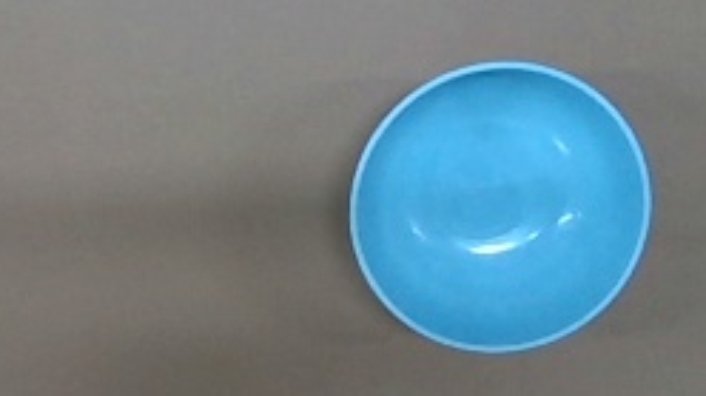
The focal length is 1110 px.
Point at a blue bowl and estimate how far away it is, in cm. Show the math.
Location: (499, 195)
Opposite edges: (351, 207), (650, 207)
Span in the image = 650 - 351 = 299 px
Real span ≈ 13.4 cm
Depth = focal length * real span / span in the image = 1110 * 13.4 / 299 = 49.7 cm
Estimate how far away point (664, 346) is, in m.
0.56
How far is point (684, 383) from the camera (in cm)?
56.0
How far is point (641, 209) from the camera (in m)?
0.49
